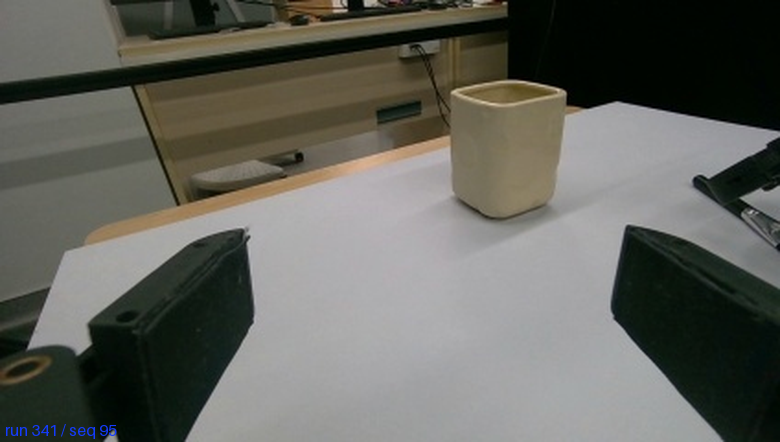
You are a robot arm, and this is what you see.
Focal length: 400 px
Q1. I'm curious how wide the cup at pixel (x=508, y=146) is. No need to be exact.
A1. 96 mm.

